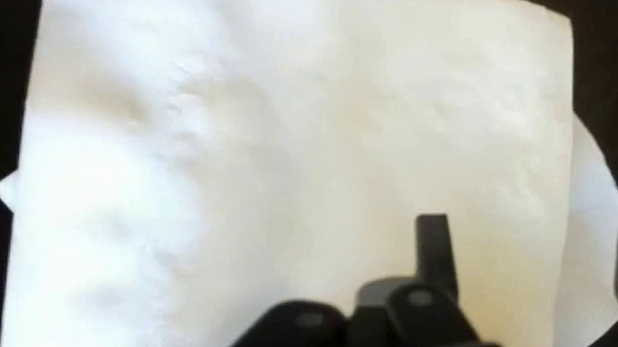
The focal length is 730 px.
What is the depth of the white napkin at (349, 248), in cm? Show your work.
Actual span ≈ 15.9 cm
Endpoints: (16, 215), (558, 270)
Span in pixels = √((558 − 16)² + (270 − 215)²) = 545 px
Distance = focal length × actual span / span in pixels = 730 × 15.9 / 545 = 21.3 cm
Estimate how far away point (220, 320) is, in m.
0.20
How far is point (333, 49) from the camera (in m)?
0.22
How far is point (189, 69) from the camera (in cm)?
20.2
